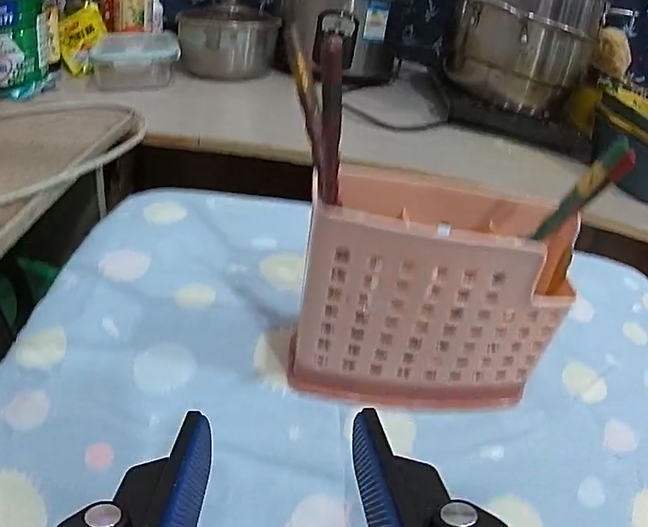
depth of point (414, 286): 11 inches
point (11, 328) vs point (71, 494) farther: point (11, 328)
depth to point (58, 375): 12 inches
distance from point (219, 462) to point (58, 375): 5 inches
